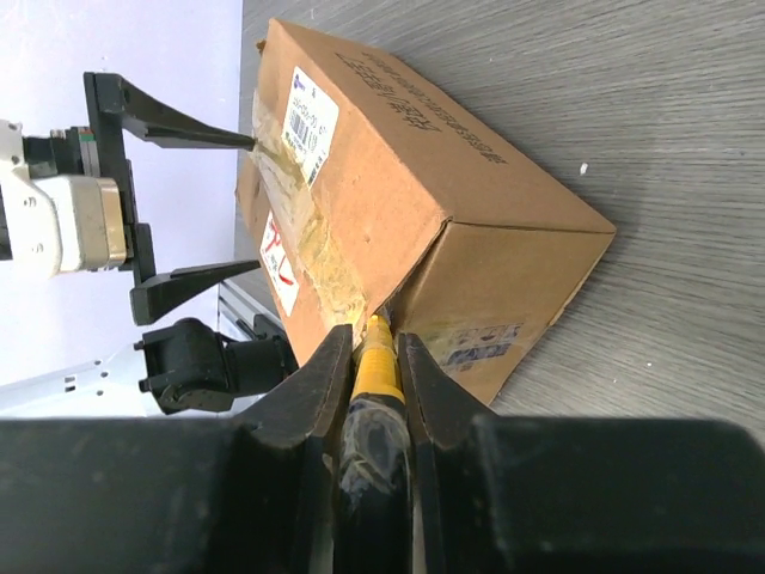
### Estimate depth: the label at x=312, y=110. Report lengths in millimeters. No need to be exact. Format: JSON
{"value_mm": 242}

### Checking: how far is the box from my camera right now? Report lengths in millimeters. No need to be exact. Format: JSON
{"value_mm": 174}

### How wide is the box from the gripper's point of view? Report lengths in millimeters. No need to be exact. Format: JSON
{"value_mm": 162}

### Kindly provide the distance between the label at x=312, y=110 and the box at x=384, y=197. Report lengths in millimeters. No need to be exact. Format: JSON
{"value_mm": 97}

